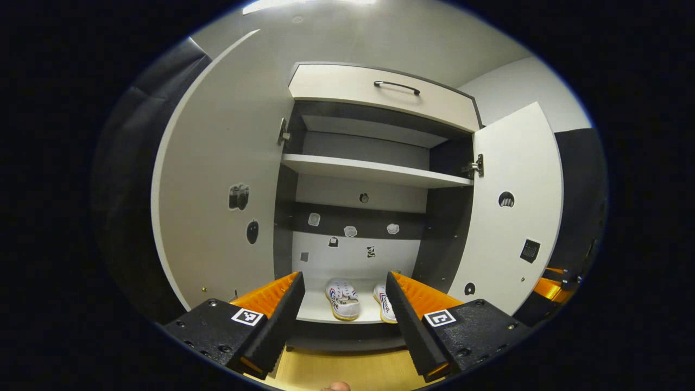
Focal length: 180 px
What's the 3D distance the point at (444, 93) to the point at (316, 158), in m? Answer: The actual distance between the point at (444, 93) and the point at (316, 158) is close to 0.407 m.
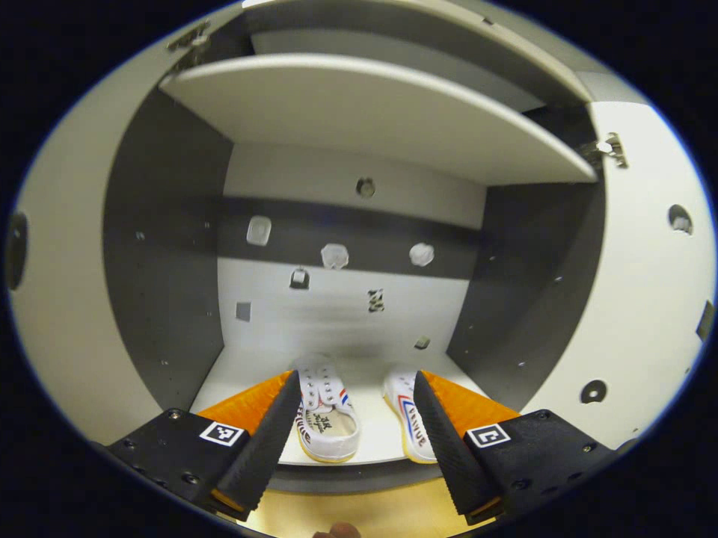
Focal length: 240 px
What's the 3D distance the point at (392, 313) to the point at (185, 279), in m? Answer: The actual distance between the point at (392, 313) and the point at (185, 279) is close to 0.356 m.
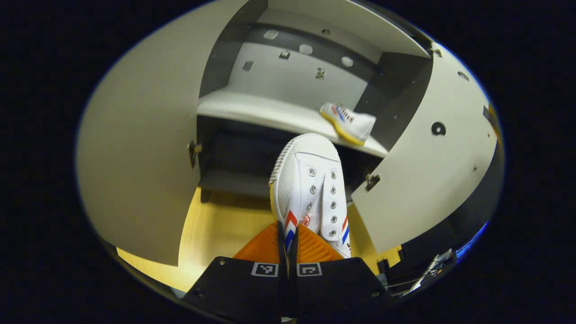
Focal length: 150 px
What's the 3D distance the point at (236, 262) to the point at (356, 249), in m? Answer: The actual distance between the point at (236, 262) and the point at (356, 249) is close to 0.428 m.
